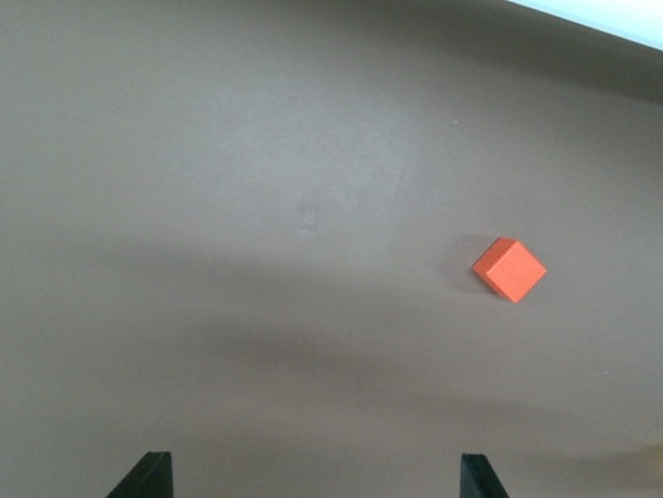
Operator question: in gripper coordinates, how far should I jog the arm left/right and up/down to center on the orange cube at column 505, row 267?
right by 17.8 cm and up by 4.4 cm
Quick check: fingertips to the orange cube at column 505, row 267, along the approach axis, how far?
about 36.6 cm
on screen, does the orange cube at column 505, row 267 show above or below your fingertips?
above
